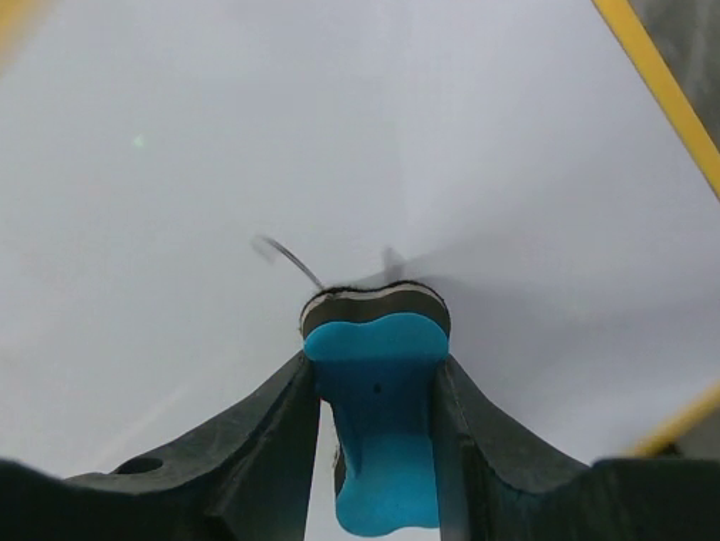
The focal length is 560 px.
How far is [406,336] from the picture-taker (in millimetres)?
124

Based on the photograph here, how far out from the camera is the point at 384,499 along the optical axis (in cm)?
14.8

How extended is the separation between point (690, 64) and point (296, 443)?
0.178m

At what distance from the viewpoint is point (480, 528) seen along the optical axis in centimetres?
6.1

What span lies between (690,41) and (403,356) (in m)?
0.152

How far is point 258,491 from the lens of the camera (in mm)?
84

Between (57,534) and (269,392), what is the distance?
0.071m

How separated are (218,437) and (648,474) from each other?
0.071 m

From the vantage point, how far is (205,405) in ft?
0.598

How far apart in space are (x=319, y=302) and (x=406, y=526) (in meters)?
0.069

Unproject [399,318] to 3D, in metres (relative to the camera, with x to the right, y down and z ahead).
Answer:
(0.009, 0.011, 0.123)

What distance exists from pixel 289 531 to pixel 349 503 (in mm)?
44

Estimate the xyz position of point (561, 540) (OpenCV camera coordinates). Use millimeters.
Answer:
(16, 21, 41)

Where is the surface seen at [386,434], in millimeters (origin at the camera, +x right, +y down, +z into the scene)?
(7, 42, 140)

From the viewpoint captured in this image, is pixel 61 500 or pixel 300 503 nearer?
pixel 61 500

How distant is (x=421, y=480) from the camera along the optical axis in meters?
0.146

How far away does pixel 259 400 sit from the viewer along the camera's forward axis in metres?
0.107

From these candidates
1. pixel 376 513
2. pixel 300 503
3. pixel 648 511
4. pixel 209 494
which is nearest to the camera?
pixel 648 511

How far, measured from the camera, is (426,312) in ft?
0.415

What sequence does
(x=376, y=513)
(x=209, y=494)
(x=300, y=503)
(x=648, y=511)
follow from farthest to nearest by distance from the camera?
(x=376, y=513), (x=300, y=503), (x=209, y=494), (x=648, y=511)

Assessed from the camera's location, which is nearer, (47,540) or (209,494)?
(47,540)

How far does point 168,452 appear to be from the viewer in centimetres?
8.4

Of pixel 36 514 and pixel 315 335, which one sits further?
pixel 315 335
